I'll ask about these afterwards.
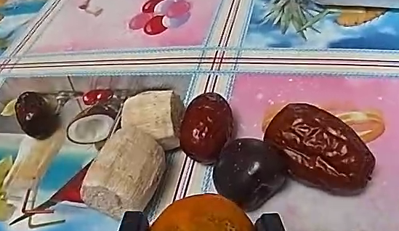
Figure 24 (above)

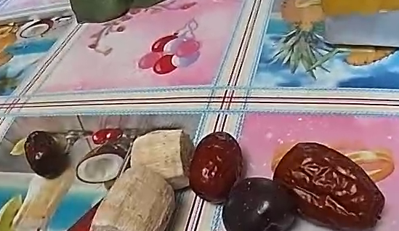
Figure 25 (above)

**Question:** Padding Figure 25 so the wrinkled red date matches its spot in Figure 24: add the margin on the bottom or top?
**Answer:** bottom

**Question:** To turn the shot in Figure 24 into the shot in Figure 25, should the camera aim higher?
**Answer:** yes

